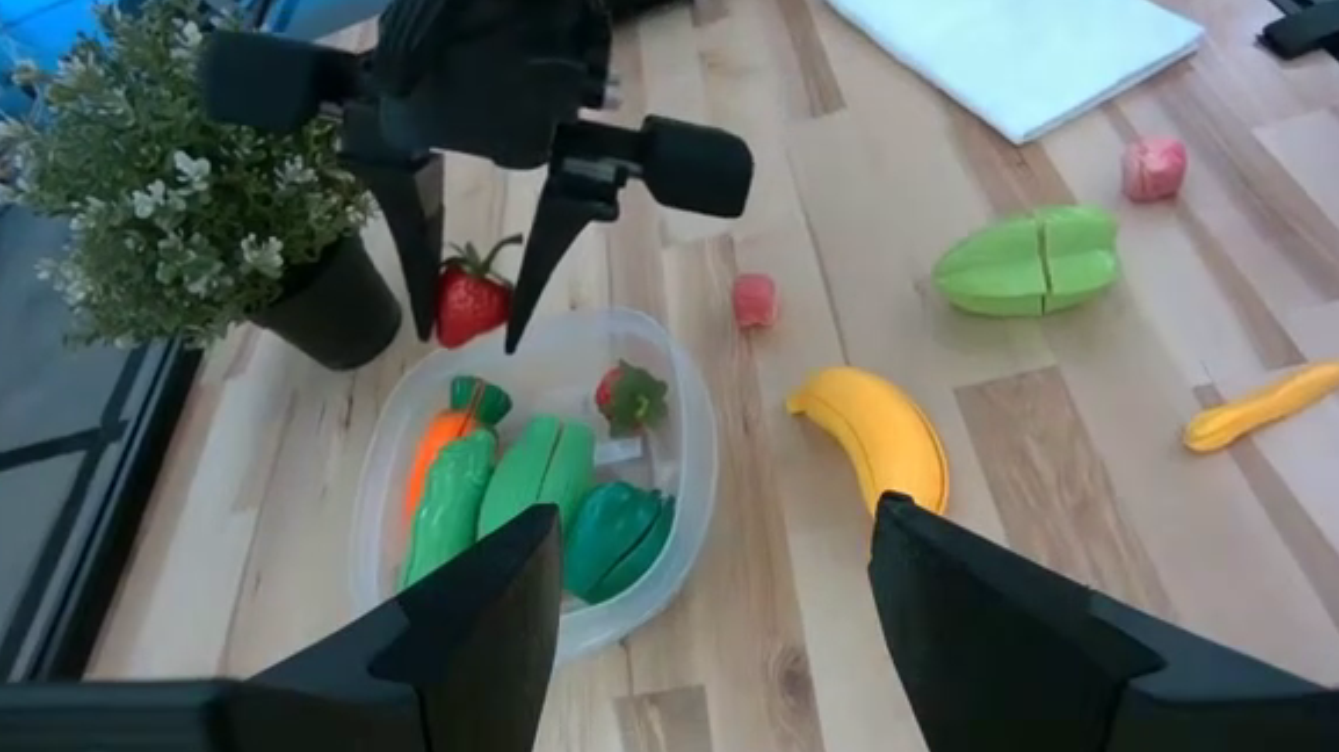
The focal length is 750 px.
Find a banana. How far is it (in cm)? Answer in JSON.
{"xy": [862, 409], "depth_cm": 32.4}
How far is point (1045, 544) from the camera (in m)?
0.298
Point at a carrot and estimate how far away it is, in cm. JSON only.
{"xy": [481, 405], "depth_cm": 38.4}
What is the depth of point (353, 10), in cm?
85.0
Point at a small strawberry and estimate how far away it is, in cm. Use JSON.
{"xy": [476, 293], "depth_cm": 29.7}
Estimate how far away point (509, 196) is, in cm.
54.6
